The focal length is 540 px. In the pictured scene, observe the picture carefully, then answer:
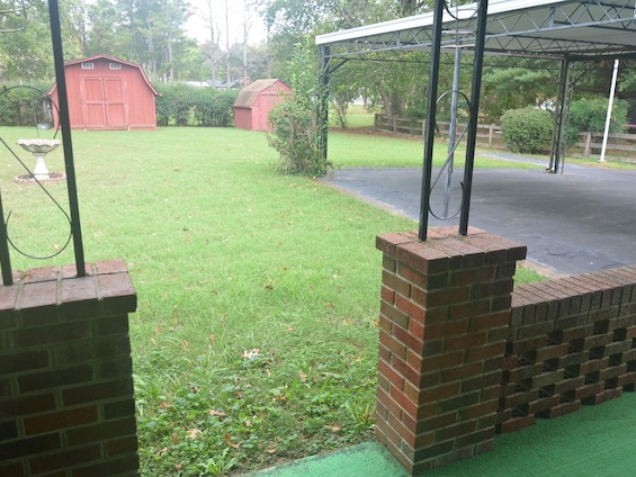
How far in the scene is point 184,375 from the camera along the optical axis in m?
3.00

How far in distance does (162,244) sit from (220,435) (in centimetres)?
353

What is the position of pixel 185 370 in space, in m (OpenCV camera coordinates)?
(-0.76, 0.75, 3.06)

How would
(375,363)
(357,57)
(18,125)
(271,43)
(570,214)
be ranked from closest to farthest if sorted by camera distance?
1. (375,363)
2. (570,214)
3. (357,57)
4. (18,125)
5. (271,43)

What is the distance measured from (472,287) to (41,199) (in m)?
7.56

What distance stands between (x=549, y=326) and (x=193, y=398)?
175 cm

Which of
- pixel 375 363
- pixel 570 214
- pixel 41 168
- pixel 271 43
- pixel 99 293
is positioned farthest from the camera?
pixel 271 43

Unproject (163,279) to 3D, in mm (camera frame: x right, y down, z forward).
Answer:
(-1310, 349, 4571)

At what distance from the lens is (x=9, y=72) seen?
2685cm

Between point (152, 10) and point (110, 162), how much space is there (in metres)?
42.1

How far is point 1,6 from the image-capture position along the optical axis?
962 inches

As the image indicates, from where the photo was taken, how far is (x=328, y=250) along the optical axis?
556 cm

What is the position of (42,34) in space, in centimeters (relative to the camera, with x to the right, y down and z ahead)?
(-1394, -1032, 2714)

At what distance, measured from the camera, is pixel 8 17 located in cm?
2577

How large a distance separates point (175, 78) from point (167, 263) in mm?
53604

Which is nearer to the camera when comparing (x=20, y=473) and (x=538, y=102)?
(x=20, y=473)

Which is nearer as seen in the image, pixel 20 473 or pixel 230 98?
pixel 20 473

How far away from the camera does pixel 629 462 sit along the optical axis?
2244 mm

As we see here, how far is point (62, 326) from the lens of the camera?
5.00ft

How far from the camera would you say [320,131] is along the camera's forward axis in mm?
11079

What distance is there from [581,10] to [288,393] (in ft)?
27.0

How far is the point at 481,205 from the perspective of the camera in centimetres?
854

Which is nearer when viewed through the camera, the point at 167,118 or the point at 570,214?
the point at 570,214
